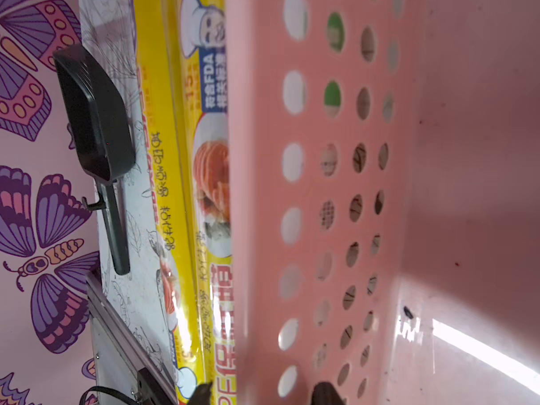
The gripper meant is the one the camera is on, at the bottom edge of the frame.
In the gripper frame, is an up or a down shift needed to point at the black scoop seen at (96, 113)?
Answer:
up
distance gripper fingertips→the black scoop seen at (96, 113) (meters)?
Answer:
0.278
